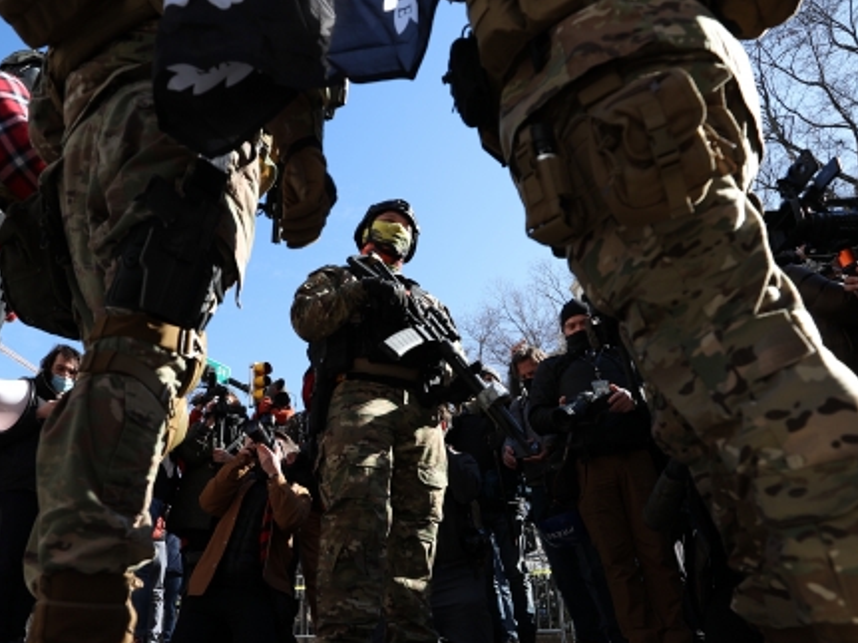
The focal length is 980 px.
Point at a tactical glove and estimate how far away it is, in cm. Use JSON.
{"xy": [305, 196], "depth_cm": 162.6}
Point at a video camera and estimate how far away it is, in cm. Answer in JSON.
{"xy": [825, 212], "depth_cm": 261.8}
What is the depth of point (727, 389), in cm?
107.7
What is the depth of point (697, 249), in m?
1.13
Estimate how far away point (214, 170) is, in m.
1.33
